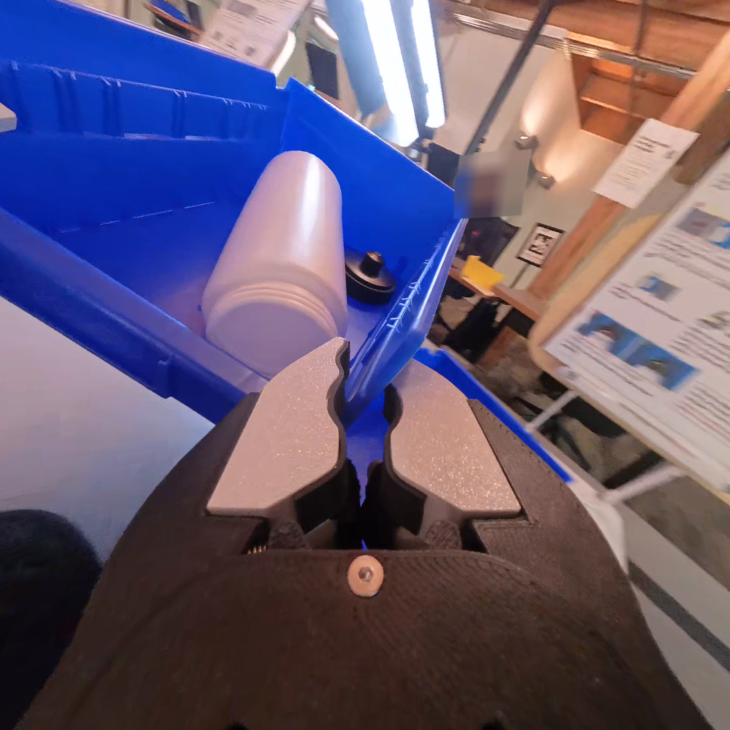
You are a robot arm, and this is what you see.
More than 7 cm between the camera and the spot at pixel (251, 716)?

No.

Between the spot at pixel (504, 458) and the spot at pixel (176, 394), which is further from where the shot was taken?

The spot at pixel (176, 394).

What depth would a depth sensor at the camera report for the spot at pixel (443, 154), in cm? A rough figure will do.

163 cm.

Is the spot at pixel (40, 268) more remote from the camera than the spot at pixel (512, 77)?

No.

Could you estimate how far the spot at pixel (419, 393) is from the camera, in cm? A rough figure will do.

10 cm.

